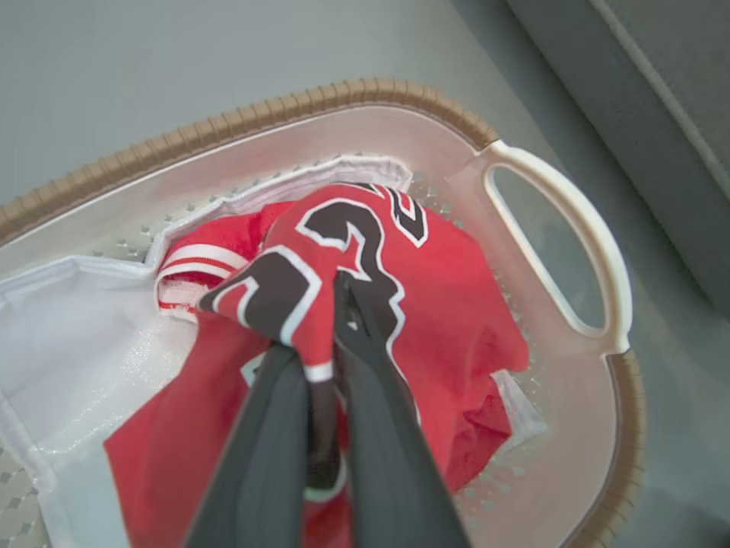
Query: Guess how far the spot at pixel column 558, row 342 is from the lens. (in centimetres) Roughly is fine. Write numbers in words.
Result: twenty-one centimetres
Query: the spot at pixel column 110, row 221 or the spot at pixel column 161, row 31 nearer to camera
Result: the spot at pixel column 110, row 221
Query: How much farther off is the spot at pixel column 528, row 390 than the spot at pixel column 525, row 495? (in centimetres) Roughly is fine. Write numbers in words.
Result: three centimetres
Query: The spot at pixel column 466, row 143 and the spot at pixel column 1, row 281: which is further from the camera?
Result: the spot at pixel column 466, row 143
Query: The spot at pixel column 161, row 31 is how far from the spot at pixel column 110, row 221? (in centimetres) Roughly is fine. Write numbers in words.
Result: twenty-five centimetres
